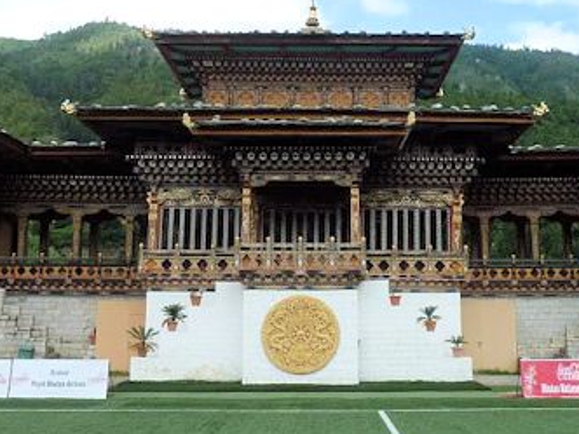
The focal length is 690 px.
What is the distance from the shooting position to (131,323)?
22942 mm

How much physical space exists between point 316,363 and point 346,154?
20.5 ft

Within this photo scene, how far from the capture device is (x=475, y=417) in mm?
13386

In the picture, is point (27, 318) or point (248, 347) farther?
point (27, 318)

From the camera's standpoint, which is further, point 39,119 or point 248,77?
point 39,119

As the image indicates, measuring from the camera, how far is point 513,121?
69.2 ft

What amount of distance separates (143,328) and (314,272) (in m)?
5.70

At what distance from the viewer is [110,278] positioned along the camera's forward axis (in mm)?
23385

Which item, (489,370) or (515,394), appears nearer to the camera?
(515,394)

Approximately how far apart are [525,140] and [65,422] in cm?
4514

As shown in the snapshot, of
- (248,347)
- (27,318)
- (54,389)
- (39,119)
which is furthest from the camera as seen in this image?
(39,119)

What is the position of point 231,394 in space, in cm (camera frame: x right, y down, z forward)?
(-147, 450, 1765)

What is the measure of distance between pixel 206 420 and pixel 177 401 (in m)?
3.26

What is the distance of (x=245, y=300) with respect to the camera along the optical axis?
19.8 meters

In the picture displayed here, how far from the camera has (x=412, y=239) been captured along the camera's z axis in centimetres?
2243

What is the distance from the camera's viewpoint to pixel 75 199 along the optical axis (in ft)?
84.6

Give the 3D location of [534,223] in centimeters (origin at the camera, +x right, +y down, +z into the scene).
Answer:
(903, 25, 2508)

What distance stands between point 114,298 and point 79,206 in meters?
4.39

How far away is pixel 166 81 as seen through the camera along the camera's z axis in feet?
241

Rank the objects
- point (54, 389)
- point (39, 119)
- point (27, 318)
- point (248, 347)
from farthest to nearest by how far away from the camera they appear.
point (39, 119) > point (27, 318) > point (248, 347) > point (54, 389)

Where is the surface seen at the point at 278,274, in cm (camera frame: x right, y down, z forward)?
(-31, 164, 1980)

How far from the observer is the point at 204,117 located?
2220 cm

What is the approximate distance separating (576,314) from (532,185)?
5011 millimetres
